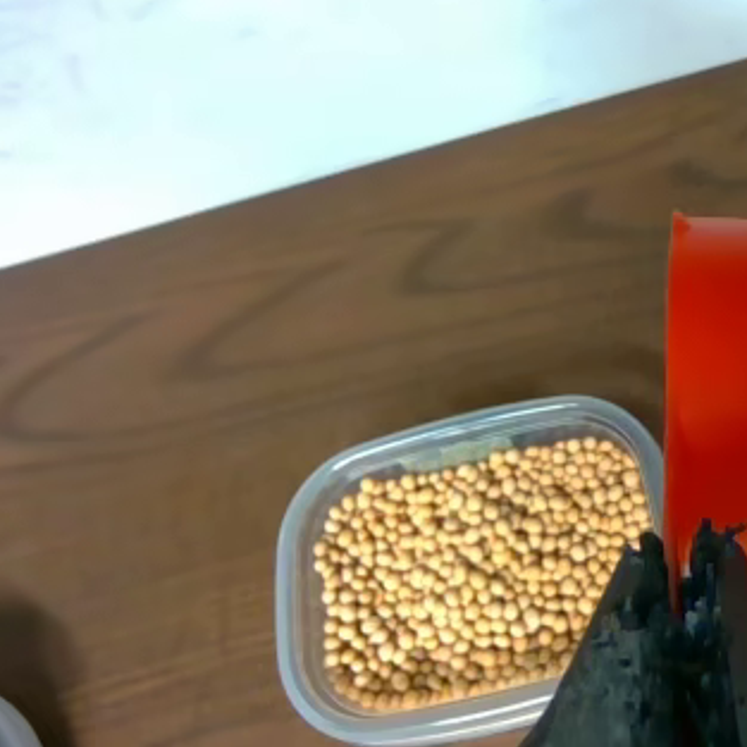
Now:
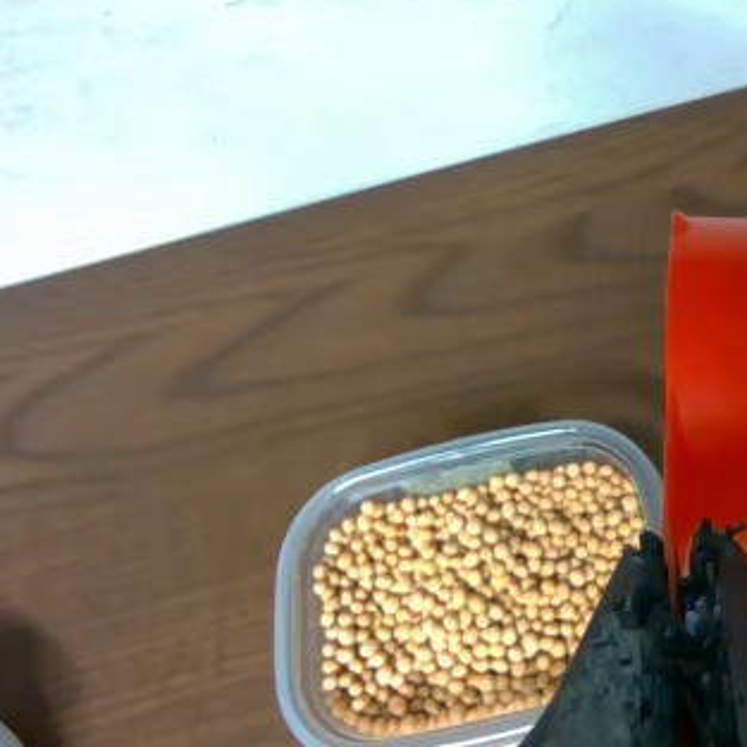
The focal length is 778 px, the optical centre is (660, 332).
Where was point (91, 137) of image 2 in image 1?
[82, 115]
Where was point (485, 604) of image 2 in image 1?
[486, 581]
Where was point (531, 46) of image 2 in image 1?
[526, 19]
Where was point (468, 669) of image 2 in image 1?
[470, 645]
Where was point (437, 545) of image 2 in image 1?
[438, 522]
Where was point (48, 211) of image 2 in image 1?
[41, 191]
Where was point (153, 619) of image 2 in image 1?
[156, 599]
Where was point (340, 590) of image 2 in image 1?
[341, 568]
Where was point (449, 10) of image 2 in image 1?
out of view
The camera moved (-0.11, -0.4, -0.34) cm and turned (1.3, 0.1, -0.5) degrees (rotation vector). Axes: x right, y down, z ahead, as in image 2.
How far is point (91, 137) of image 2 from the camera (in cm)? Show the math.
Match in image 1: (82, 115)
Lens distortion: too large to triangulate
Estimated depth ≈ 40.1 cm
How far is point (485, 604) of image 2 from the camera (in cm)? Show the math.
Match in image 1: (486, 581)
Lens distortion: small
Corrected for the turn = (486, 581) rotated by (-1.3, -0.1, 0.5) degrees = (481, 599)
Parallax in y = 599 − 604 = -5 px, too small to triangulate
Estimated depth ≈ 31.4 cm
